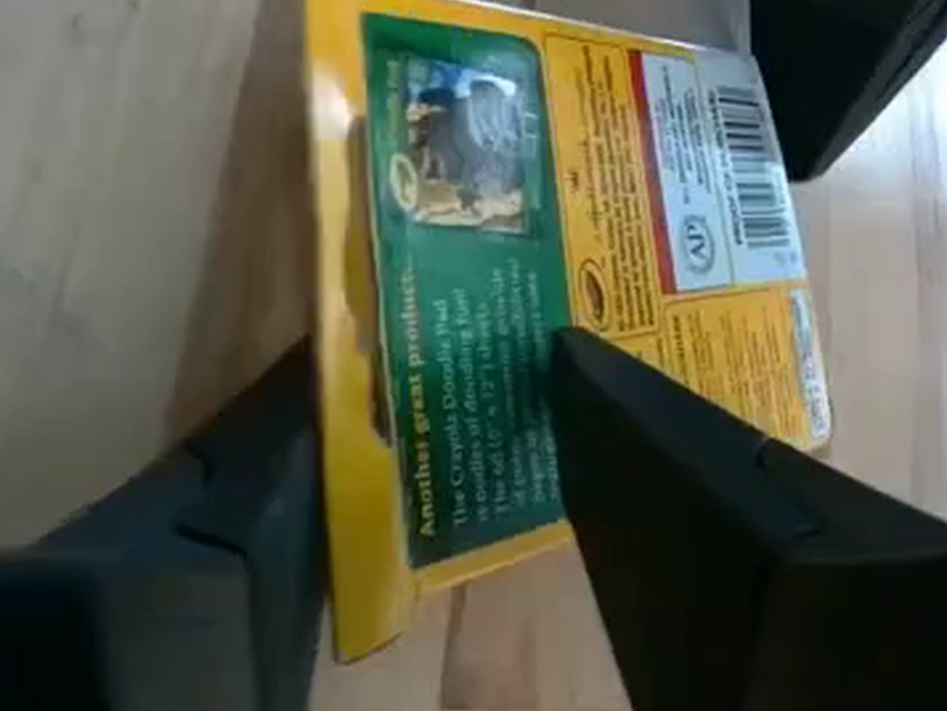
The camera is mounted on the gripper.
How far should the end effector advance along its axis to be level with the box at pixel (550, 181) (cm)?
1.7
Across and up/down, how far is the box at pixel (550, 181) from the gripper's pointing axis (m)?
0.013 right and 0.021 up
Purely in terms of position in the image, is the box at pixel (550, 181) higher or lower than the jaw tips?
higher
